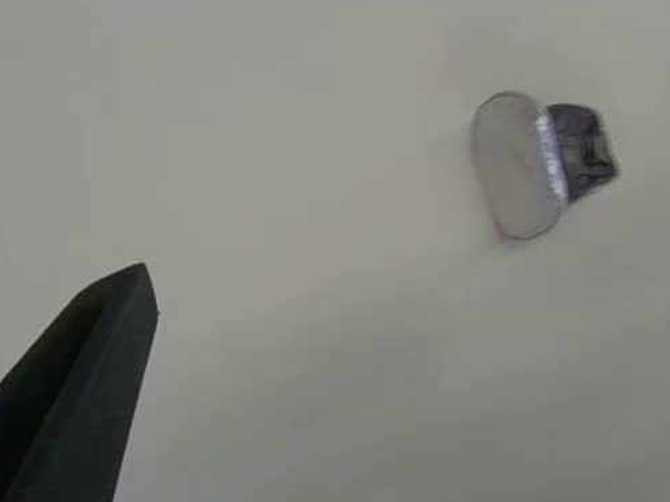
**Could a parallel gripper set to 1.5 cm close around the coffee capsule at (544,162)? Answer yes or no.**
No.

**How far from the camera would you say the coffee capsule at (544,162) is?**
21.1 cm.

